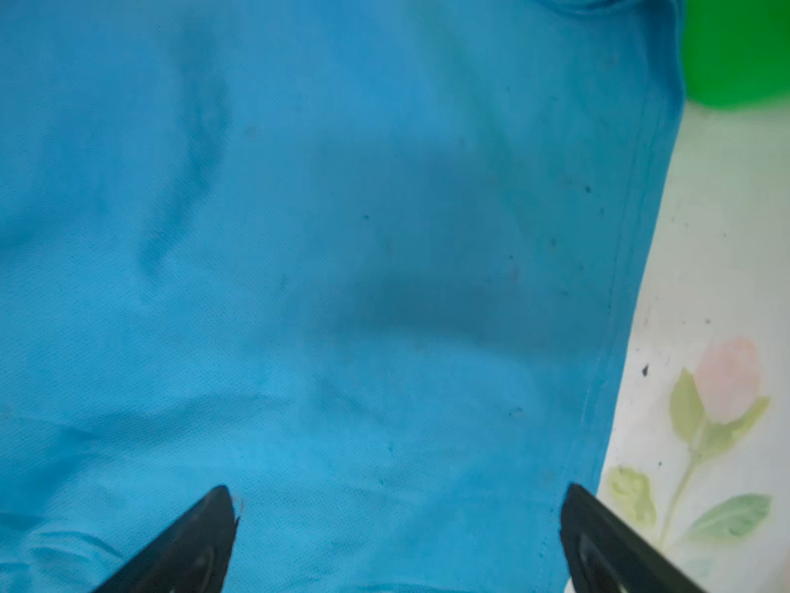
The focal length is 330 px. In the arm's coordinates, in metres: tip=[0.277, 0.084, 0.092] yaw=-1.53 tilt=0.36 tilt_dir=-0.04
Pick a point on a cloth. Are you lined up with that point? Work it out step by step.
Cloth: pixel (293, 225)
Spot straight below the gripper: (389, 399)
Error right in the image ≈ -0.046 m
Error up in the image ≈ 0.082 m
Image right, in the arm's axes = (cos(yaw), sin(yaw)) = (cos(-1.53), sin(-1.53)) = (0.041, -0.999)
Image up, in the arm's axes = (-sin(yaw), cos(yaw)) = (0.999, 0.041)
Move = error right × image right + error up × image up = -0.046 × (0.041, -0.999) + 0.082 × (0.999, 0.041) = (0.080, 0.049) m
Goal = tip + move = (0.277, 0.084) + (0.080, 0.049) = (0.357, 0.133) m
Distance to move = √(0.080² + 0.049²) = 0.094 m
Lined up (within 0.02 m)? 0.094 ≥ 0.02, so no
